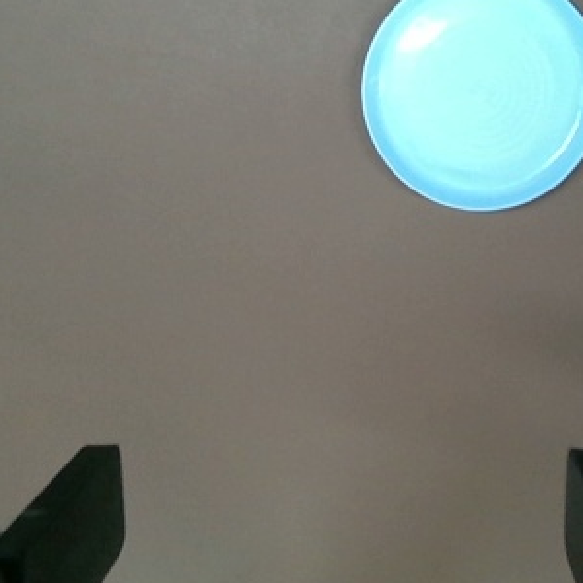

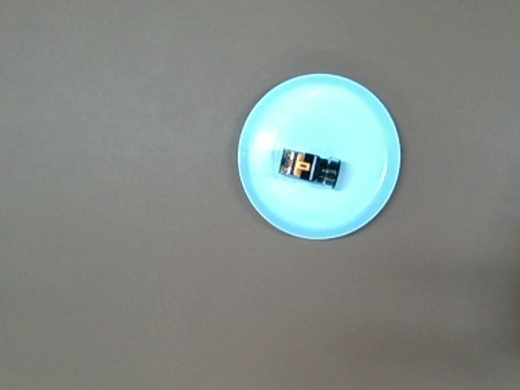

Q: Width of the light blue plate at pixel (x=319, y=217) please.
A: 0.186 m
